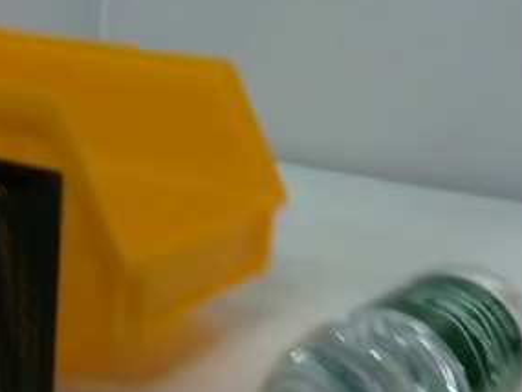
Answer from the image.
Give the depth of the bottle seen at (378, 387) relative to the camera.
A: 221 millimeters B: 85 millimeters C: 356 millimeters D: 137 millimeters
C: 356 millimeters
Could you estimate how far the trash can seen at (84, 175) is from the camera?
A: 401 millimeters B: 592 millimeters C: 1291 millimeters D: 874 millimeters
A: 401 millimeters
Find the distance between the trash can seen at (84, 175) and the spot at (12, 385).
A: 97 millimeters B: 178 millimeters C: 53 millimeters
A: 97 millimeters
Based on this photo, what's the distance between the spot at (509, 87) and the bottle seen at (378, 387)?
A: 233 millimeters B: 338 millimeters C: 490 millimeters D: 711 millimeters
C: 490 millimeters
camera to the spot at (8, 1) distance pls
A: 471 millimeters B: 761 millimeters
B: 761 millimeters
